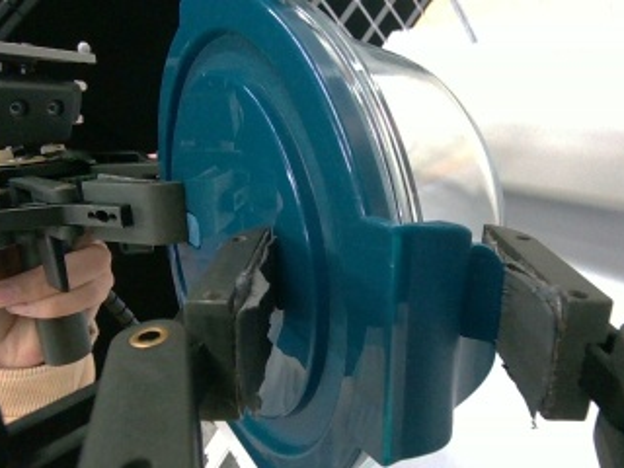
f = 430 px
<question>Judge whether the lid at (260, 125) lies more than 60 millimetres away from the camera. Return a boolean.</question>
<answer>True</answer>
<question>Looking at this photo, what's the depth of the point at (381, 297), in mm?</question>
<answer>74 millimetres</answer>
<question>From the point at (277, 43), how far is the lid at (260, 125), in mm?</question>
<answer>19 millimetres</answer>
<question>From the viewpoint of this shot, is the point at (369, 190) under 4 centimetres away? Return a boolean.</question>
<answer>False</answer>
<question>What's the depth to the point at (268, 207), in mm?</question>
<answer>105 millimetres</answer>
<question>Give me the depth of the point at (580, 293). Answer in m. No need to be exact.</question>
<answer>0.07 metres</answer>
